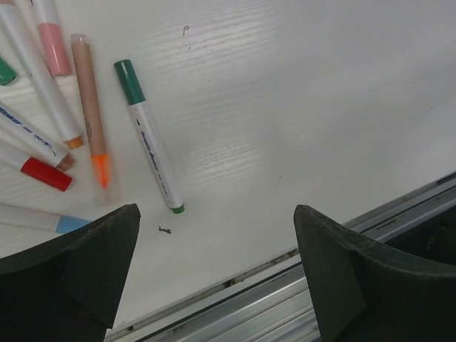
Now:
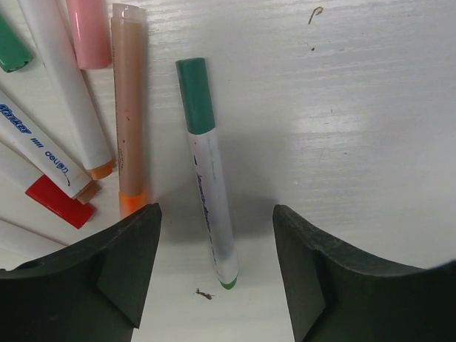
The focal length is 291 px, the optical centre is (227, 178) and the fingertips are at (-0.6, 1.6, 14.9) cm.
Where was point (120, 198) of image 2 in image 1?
[92, 158]
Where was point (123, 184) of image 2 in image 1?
[93, 146]
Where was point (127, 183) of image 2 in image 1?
[95, 144]
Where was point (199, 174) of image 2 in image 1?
[142, 130]
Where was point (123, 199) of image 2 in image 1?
[94, 158]
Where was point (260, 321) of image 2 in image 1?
[209, 238]
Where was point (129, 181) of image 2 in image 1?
[97, 143]
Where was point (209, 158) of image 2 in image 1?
[146, 119]
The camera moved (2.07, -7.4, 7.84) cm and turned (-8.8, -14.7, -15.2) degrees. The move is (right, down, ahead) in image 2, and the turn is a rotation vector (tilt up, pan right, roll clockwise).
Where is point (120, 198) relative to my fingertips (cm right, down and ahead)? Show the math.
In image 1: (92, 158)
Lens distortion: small
With the camera's turn undone = (92, 158) rotated by (8.8, 14.7, 15.2) degrees = (186, 92)
Parallax in y = 92 - 198 = -106 px
Pixels from centre = 92 - 178 = -86 px
Depth = (focal length * move down - pixels from centre * move ahead) / parallax = (291 * (-7.4) - (-86) * 7.84) / (-106) = (-2153.4 - (-674.24)) / (-106) = -1479.16 / (-106) = 14.0 cm
Right of the camera = (x - centre x) * depth / focal length = (120 - 227) * 14.0 / 291 = -5.1 cm
Down from the camera = (y - centre y) * depth / focal length = (198 - 178) * 14.0 / 291 = 1.0 cm
From the fingertips = (right, down, depth) - fingertips = (-5.1, 1.0, 14.0) - (-0.6, 1.6, 14.9) = (-4.5, -0.6, -0.9) cm
If I closed now, would that point be between the fingertips? maybe
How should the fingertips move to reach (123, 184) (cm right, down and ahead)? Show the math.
In image 1: (93, 146)
Lens distortion: small
With the camera's turn undone = (93, 146) rotated by (8.8, 14.7, 15.2) degrees = (190, 81)
Parallax in y = 81 - 184 = -103 px
Pixels from centre = 81 - 178 = -97 px
Depth = (focal length * move down - pixels from centre * move ahead) / parallax = (291 * (-7.4) - (-97) * 7.84) / (-103) = (-2153.4 - (-760.48)) / (-103) = -1392.92 / (-103) = 13.5 cm
Right of the camera = (x - centre x) * depth / focal length = (123 - 227) * 13.5 / 291 = -4.8 cm
Down from the camera = (y - centre y) * depth / focal length = (184 - 178) * 13.5 / 291 = 0.3 cm
From the fingertips = (right, down, depth) - fingertips = (-4.8, 0.3, 13.5) - (-0.6, 1.6, 14.9) = (-4.2, -1.3, -1.4) cm
If I closed now, would that point be between the fingertips? no
